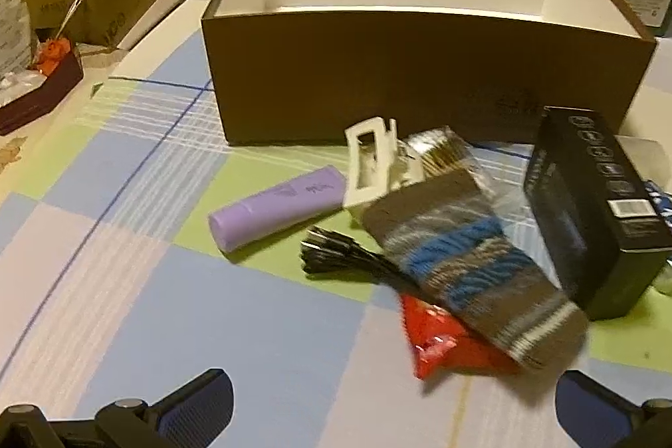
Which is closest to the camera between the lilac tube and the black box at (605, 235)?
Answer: The black box
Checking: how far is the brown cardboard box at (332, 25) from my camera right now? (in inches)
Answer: Around 12.5 inches
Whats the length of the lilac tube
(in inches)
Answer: Around 4.0 inches
